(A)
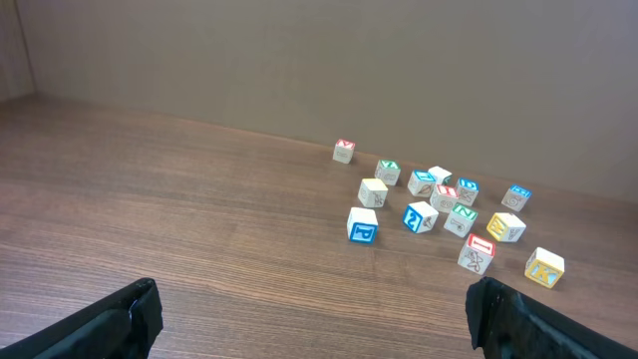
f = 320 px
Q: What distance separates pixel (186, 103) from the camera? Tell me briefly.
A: Around 24.1 inches.
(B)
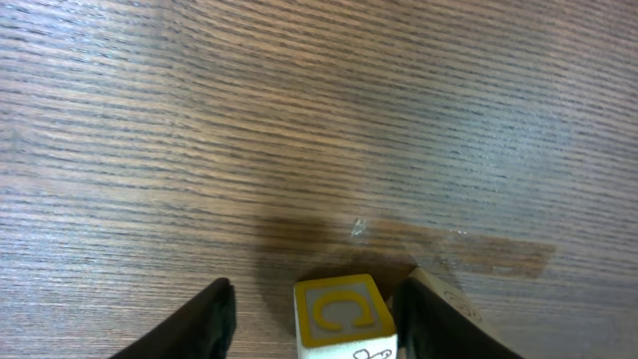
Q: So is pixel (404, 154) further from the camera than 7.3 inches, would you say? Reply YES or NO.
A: NO
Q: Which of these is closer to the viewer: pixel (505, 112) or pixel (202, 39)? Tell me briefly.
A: Pixel (202, 39) is the nearer one.
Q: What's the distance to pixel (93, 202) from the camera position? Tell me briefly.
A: It's roughly 3.8 inches from the lens.
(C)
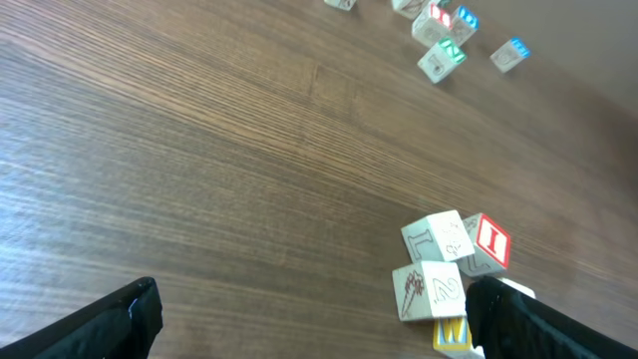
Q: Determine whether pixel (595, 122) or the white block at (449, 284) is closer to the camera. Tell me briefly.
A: The white block at (449, 284) is closer to the camera.
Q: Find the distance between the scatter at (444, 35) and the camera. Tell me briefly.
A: It's roughly 13.7 inches from the lens.
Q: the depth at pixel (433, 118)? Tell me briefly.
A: Looks like 12.0 inches.
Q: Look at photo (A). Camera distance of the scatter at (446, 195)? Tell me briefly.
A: About 18.8 inches from the camera.
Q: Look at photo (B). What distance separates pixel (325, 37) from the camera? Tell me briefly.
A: I'd say 3.6 inches.
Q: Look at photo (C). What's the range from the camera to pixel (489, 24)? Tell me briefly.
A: Around 19.2 inches.
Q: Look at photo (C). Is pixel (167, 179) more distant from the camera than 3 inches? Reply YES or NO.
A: YES
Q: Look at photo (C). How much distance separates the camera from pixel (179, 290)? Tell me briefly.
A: 5.8 inches or so.
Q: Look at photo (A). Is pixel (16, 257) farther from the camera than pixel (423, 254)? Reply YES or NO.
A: NO
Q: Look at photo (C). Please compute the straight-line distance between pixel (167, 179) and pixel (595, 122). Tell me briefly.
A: They're about 25.0 inches apart.
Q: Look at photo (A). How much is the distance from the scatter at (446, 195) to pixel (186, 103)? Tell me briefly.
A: Looks like 19.3 inches.
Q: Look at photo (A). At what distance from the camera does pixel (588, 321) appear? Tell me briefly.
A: I'd estimate 13.6 inches.
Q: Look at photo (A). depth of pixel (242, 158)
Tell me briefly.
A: Approximately 20.7 inches.
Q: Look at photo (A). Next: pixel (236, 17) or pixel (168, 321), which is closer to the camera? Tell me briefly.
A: Looks like pixel (168, 321).
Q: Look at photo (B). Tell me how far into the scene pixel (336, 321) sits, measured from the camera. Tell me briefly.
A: Around 4.0 inches.
